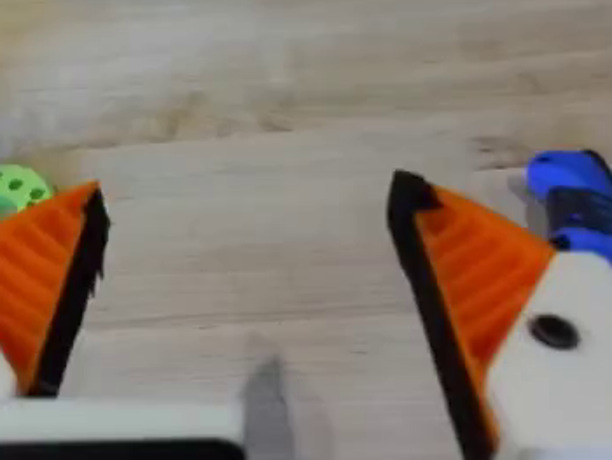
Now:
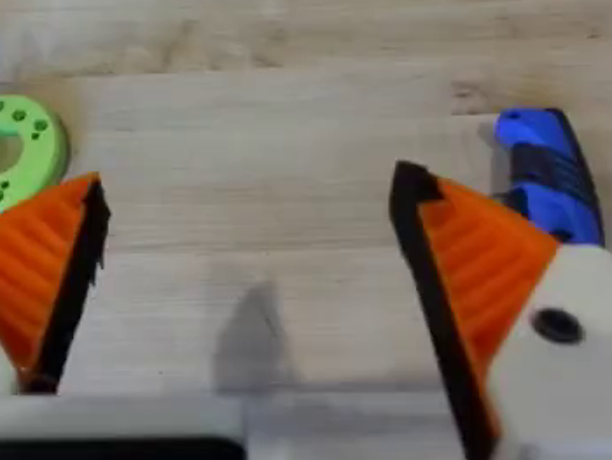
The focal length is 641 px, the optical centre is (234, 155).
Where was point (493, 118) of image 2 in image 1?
[523, 169]
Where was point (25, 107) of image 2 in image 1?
[22, 177]
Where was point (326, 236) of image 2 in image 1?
[346, 303]
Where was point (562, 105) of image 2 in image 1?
[597, 149]
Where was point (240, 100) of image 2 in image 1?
[248, 165]
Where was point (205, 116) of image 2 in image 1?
[211, 182]
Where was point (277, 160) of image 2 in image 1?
[288, 223]
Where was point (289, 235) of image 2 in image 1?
[304, 303]
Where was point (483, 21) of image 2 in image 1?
[501, 79]
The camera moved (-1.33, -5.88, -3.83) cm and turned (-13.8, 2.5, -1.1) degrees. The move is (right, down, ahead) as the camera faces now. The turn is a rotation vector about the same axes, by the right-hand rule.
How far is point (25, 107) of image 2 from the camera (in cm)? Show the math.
Match in image 1: (22, 177)
Lens distortion: small
With the camera's turn undone = (22, 177) rotated by (13.8, -2.5, 1.1) degrees = (-14, 15)
Shift in y = 15 - 107 = -92 px
Pixels from centre = 15 - 155 = -140 px
Depth = (focal length * move down - pixels from centre * move ahead) / shift = (641 * (-5.88) - (-140) * (-3.83)) / (-92) = (-3769.08 - 536.2) / (-92) = -4305.28 / (-92) = 46.8 cm
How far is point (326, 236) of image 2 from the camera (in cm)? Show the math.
Match in image 1: (346, 303)
Lens distortion: small
With the camera's turn undone = (346, 303) rotated by (13.8, -2.5, 1.1) degrees = (313, 147)
Shift in y = 147 - 236 = -89 px
Pixels from centre = 147 - 155 = -8 px
Depth = (focal length * move down - pixels from centre * move ahead) / shift = (641 * (-5.88) - (-8) * (-3.83)) / (-89) = (-3769.08 - 30.64) / (-89) = -3799.72 / (-89) = 42.7 cm
